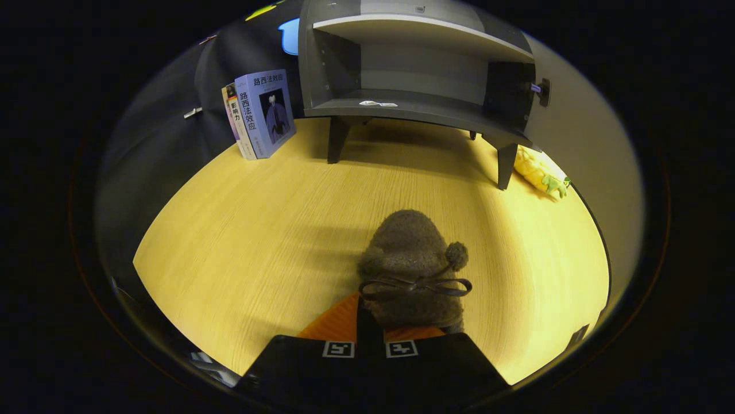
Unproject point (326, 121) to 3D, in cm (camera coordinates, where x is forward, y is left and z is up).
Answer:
(55.6, 15.2, 36.5)

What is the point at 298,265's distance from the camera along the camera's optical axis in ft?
0.656

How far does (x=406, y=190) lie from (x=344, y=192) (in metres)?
0.097

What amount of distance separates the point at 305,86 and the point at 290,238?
0.270m

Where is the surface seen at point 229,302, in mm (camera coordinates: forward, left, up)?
(154, 171, -121)

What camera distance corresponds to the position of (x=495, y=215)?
24.7 centimetres

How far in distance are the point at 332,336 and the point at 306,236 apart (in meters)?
0.168

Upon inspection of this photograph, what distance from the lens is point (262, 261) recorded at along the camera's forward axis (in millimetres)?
202

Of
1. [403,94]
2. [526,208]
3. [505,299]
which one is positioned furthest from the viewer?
[403,94]

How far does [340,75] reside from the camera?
0.296 metres

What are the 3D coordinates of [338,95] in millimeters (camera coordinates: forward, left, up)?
(319, 69, 288)

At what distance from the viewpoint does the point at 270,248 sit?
216mm

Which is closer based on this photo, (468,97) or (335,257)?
(335,257)

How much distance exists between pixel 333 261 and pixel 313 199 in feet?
0.406

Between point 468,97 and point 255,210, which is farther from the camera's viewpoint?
point 468,97

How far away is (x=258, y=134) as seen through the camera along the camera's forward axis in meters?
0.339

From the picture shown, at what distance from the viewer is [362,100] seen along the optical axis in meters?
0.274

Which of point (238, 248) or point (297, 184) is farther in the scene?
point (297, 184)

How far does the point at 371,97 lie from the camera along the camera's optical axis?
0.297 metres

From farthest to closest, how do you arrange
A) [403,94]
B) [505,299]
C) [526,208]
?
1. [403,94]
2. [526,208]
3. [505,299]

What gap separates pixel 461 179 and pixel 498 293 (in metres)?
0.232

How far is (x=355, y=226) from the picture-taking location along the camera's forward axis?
24.1 centimetres

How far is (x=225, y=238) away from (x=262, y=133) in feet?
0.945
